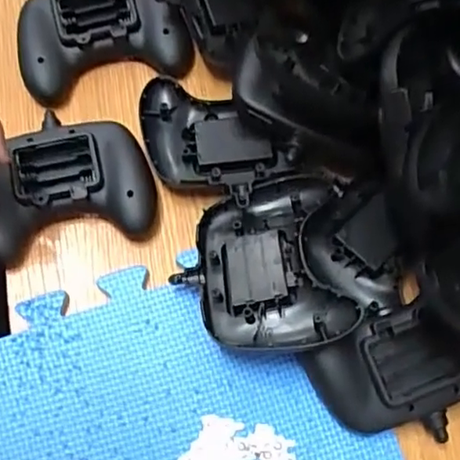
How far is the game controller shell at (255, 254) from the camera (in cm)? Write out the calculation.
Endpoints: (328, 182), (222, 345)
True span ≈ 12.3 cm
Span in pixels = √((328 − 222)² + (345 − 182)²) = 194 px
Focal length ≈ 590 px
Distance = focal length × true span / span in pixels = 590 × 12.3 / 194 = 37.4 cm
